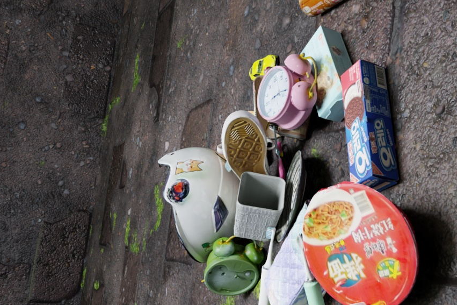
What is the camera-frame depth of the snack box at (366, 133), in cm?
79.2
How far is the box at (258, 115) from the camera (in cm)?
108.1
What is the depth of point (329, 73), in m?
0.884
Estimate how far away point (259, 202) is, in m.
0.950
